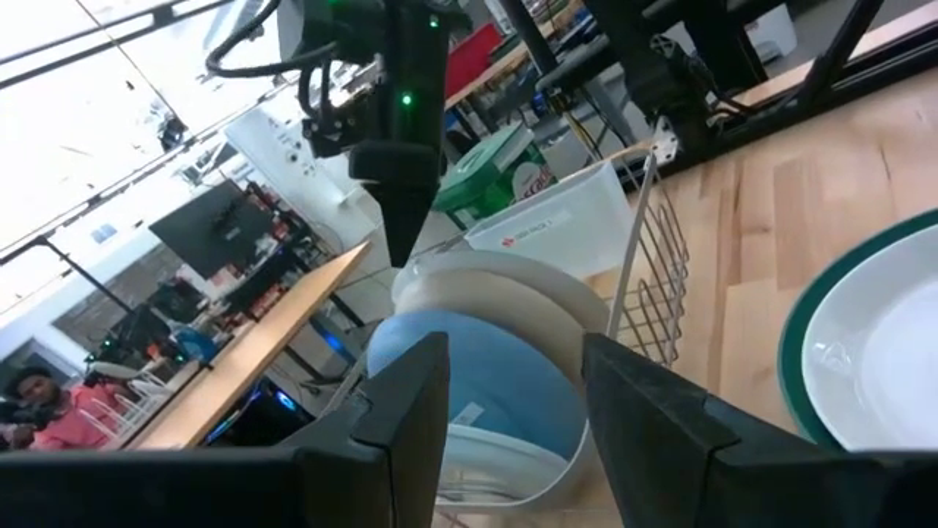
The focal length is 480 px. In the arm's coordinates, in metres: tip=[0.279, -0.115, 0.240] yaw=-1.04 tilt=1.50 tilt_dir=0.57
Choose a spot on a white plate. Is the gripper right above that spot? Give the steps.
White plate: pixel (871, 336)
Going straight down, the gripper lands: below the picture
Offset right in the picture ≈ 0.150 m
Offset up in the picture ≈ 0.168 m
Picture right, in the arm's axes = (cos(yaw), sin(yaw)) = (cos(-1.04), sin(-1.04)) = (0.506, -0.862)
Picture up, in the arm's axes = (-sin(yaw), cos(yaw)) = (0.862, 0.506)
Move = offset right × picture right + offset up × picture up = 0.150 × (0.506, -0.862) + 0.168 × (0.862, 0.506) = (0.221, -0.044) m
Target = tip + move = (0.279, -0.115) + (0.221, -0.044) = (0.500, -0.159) m
Distance to move = √(0.221² + (-0.044)²) = 0.225 m
Lined up (within 0.02 m)? 0.225 ≥ 0.02, so no
